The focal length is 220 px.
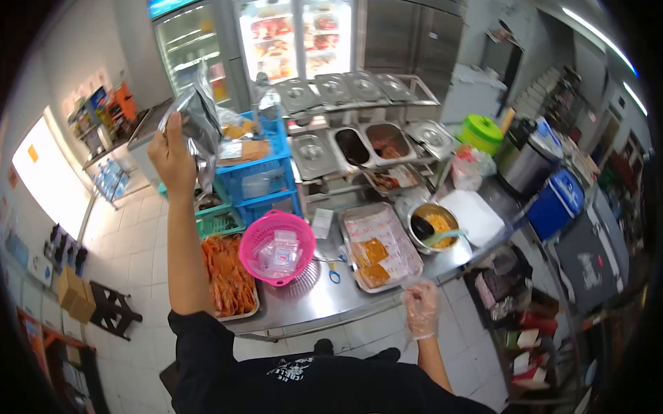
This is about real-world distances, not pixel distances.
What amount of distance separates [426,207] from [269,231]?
0.541 metres

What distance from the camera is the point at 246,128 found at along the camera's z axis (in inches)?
23.78

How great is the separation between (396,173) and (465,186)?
0.371 meters

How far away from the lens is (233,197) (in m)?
0.615

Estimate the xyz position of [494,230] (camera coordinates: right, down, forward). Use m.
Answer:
(0.684, 0.100, 0.713)

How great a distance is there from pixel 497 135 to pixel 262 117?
103.9cm

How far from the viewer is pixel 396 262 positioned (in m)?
0.678

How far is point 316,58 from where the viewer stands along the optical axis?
1.759 meters

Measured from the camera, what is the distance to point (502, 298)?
1.143 m

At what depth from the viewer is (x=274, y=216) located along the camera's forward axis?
25.47 inches

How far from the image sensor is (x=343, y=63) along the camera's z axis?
6.313 ft

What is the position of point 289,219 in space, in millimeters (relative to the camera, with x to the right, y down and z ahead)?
(-126, 39, 645)

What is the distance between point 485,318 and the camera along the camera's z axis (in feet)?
3.901

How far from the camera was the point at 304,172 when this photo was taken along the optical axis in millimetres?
596

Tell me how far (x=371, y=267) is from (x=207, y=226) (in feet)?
2.074

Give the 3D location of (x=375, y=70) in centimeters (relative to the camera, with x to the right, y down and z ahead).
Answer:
(44.5, -135.1, 179.9)

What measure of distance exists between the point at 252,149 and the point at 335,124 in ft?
1.036

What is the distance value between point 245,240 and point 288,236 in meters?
0.153
